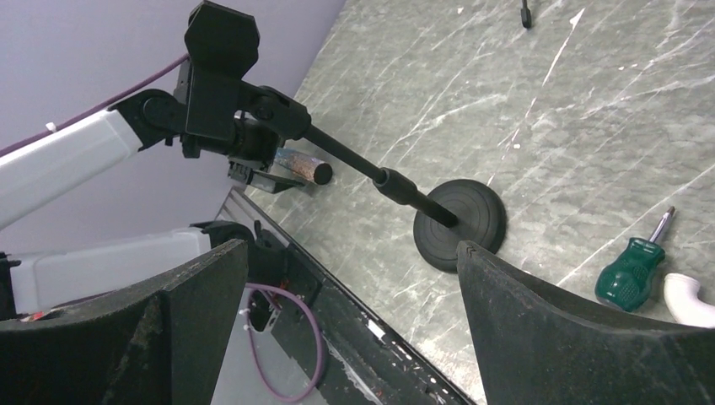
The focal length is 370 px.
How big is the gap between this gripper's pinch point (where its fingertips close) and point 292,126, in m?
0.123

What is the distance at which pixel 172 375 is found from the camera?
0.304 feet

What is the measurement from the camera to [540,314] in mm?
76

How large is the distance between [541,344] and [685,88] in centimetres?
37.5

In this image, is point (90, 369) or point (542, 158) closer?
point (90, 369)

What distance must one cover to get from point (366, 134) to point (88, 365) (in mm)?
540

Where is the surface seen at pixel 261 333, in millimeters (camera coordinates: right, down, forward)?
(-164, 212, 584)

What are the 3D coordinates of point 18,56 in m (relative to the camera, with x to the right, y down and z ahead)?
(-0.511, -0.213, 0.535)

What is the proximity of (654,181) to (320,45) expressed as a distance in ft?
2.288

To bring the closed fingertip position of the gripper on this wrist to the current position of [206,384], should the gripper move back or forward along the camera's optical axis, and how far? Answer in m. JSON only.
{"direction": "back", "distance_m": 0.037}

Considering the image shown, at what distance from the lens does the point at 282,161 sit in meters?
0.636

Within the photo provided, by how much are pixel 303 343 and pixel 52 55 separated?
1.904ft

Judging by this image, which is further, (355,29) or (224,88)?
(355,29)

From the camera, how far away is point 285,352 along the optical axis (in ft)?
1.755

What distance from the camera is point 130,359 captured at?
7.6 centimetres

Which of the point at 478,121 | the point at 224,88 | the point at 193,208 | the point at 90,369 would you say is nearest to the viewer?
the point at 90,369

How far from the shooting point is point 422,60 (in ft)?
1.830

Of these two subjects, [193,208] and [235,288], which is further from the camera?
[193,208]

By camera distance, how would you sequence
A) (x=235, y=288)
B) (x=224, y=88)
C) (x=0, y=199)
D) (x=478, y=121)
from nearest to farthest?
(x=235, y=288)
(x=224, y=88)
(x=0, y=199)
(x=478, y=121)

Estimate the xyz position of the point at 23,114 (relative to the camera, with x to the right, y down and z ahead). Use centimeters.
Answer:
(-52.7, -13.4, 56.0)

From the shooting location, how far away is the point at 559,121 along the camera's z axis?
0.388m

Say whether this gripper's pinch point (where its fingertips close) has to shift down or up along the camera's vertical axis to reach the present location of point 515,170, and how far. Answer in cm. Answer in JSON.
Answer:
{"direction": "up", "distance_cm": 5.2}

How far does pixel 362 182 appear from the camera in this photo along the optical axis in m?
0.554

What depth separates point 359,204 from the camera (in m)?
0.543

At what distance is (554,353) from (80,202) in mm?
795

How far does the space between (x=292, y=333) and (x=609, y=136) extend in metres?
0.467

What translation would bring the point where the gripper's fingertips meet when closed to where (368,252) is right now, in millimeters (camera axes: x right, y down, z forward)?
(12, 52, 351)
